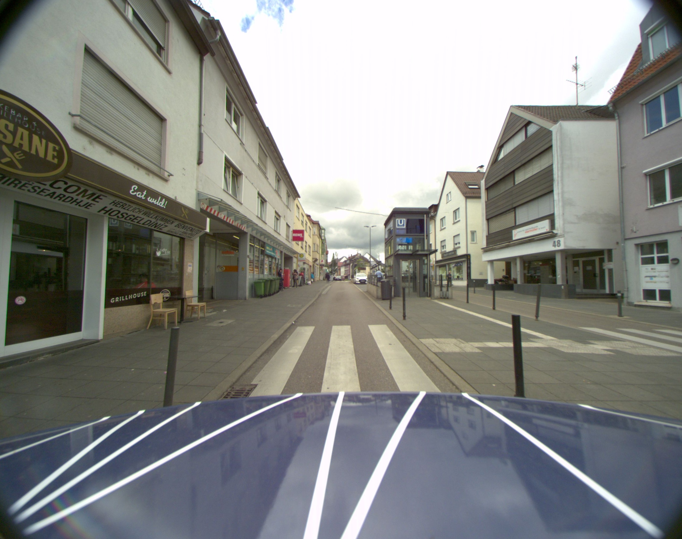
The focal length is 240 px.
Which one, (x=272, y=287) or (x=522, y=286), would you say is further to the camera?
(x=522, y=286)

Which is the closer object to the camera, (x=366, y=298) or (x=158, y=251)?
(x=158, y=251)

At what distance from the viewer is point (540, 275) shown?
61.4 ft

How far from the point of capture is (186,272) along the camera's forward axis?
7337 mm

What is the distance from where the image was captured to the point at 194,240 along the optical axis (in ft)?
24.3

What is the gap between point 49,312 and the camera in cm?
416

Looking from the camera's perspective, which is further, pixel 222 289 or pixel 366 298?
pixel 366 298

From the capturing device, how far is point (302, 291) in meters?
18.3

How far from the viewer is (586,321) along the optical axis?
27.6 feet

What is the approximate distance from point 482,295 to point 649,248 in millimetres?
8004

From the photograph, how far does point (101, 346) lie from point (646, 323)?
49.8 ft

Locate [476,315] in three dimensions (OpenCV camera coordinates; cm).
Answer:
(498, 160, 890)

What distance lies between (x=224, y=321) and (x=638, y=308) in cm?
1649

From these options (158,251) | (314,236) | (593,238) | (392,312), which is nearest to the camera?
(158,251)

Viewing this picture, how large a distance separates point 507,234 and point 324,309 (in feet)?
52.8

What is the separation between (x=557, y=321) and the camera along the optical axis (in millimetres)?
8352

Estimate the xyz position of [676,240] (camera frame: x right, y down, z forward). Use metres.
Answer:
(12.58, -1.18, 9.01)

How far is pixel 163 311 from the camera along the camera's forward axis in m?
6.39

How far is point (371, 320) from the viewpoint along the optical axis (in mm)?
8081

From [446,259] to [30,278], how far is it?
3098 centimetres

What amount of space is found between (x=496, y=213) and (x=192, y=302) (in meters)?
22.1

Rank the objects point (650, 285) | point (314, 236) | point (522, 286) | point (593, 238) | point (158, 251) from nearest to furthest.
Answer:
point (158, 251) → point (650, 285) → point (593, 238) → point (522, 286) → point (314, 236)

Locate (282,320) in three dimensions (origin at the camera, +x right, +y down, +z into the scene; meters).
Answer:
(-2.04, 1.65, 8.20)
